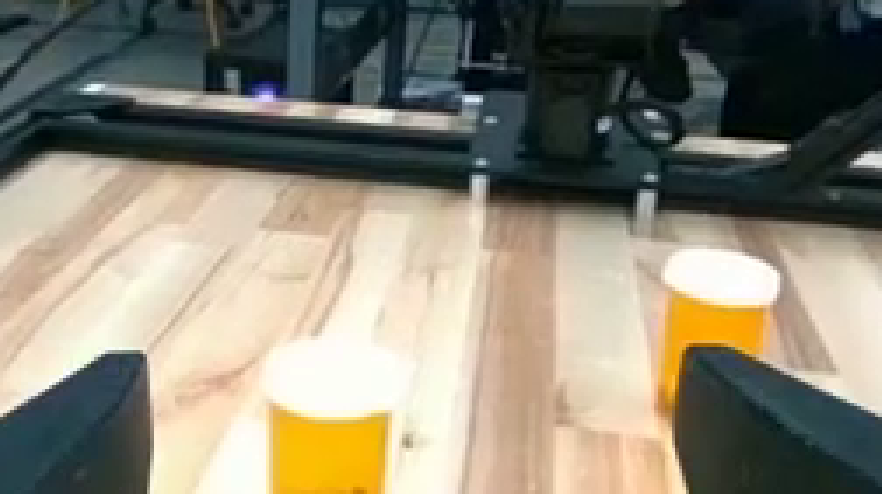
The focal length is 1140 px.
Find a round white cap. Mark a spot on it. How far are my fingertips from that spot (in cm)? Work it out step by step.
Where the fingertips would meet: pixel (429, 403), depth ≈ 11.0 cm
Round white cap: pixel (334, 380), depth ≈ 37.7 cm
Forward = object depth - fingertip depth = 37.7 - 11.0 = 26.7 cm
Right of the fingertips ≈ -0.7 cm
Down from the fingertips ≈ 3.9 cm
Total distance = sqrt(forward^2 + right^2 + down^2) = sqrt(26.7^2 + (-0.7)^2 + 3.9^2) = 27.0 cm
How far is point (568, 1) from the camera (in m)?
0.686
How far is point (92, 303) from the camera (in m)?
0.578
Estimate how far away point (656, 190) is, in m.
0.730
